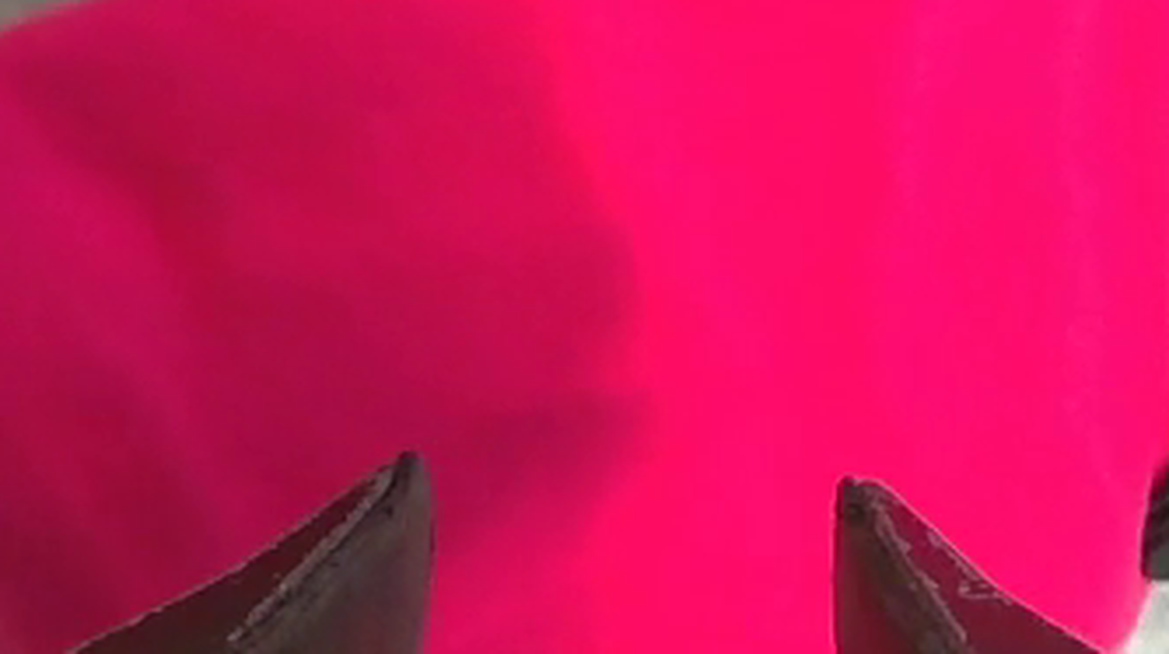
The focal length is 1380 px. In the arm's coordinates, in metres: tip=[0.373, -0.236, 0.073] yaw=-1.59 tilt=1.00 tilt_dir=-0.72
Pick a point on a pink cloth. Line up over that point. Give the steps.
Pink cloth: at (764, 124)
Where the gripper would land: (433, 439)
Error right in the image ≈ 0.056 m
Error up in the image ≈ 0.039 m
Image right, in the arm's axes = (cos(yaw), sin(yaw)) = (cos(-1.59), sin(-1.59)) = (-0.019, -1.000)
Image up, in the arm's axes = (-sin(yaw), cos(yaw)) = (1.000, -0.019)
Move = error right × image right + error up × image up = 0.056 × (-0.019, -1.000) + 0.039 × (1.000, -0.019) = (0.038, -0.057) m
Target = tip + move = (0.373, -0.236) + (0.038, -0.057) = (0.411, -0.293) m
Distance to move = √(0.038² + (-0.057)²) = 0.069 m
Lined up already (within 0.02 m)? 0.069 ≥ 0.02, so no
